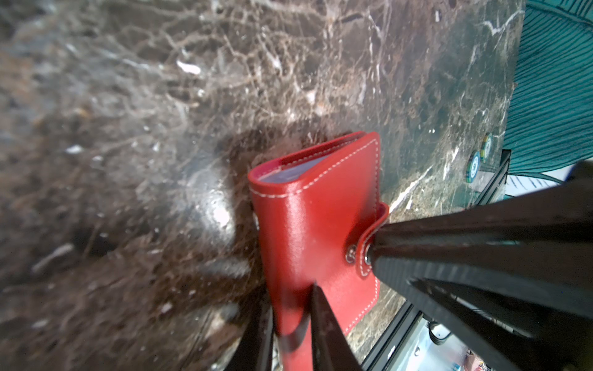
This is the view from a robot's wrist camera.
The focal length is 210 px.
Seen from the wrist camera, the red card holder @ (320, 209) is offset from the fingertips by 1.2 cm to the right.
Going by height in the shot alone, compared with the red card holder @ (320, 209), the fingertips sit lower.
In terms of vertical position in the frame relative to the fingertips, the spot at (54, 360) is further down.
